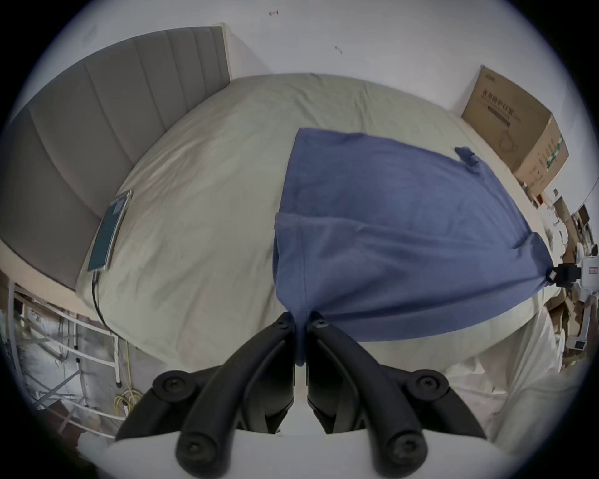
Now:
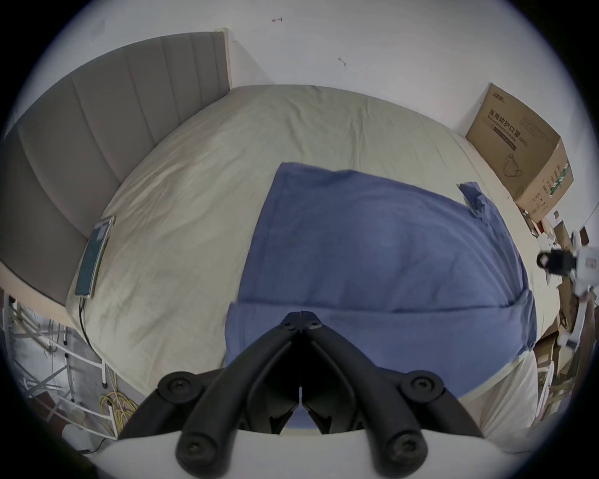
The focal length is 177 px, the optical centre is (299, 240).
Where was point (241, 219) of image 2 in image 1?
[272, 172]
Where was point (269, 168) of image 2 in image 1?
[288, 135]
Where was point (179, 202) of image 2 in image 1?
[205, 167]
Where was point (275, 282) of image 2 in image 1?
[312, 216]
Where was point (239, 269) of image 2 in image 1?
[276, 210]
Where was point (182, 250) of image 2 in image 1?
[215, 202]
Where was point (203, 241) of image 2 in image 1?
[237, 192]
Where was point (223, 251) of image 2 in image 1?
[258, 197]
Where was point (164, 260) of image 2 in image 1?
[195, 214]
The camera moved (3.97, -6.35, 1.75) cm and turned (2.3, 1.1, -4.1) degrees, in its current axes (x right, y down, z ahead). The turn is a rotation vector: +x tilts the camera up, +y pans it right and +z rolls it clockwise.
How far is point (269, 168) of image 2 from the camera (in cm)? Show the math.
In image 1: (288, 135)
Lens distortion: too large to triangulate
Depth by eye ≈ 28.7 cm
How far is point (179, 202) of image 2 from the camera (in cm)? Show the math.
In image 1: (205, 167)
Lens distortion: too large to triangulate
Depth by eye ≈ 24.3 cm
